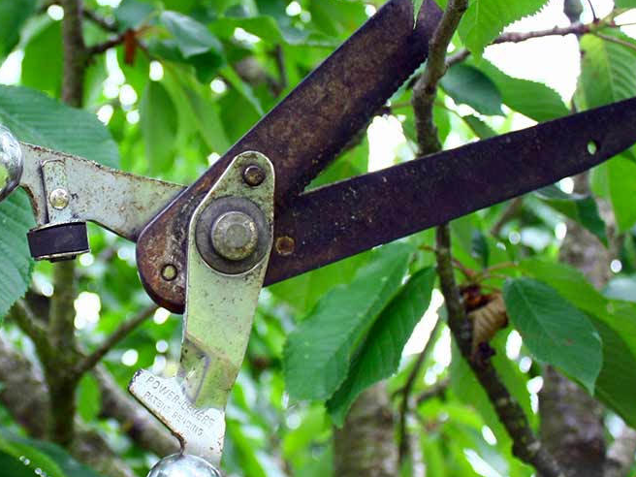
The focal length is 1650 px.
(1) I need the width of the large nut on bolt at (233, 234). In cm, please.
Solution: 3.0 cm
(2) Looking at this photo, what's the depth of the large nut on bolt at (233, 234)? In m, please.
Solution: 0.642 m
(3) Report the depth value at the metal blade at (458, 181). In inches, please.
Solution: 26.5 in
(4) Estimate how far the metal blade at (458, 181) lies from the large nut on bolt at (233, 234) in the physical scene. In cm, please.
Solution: 10.1 cm
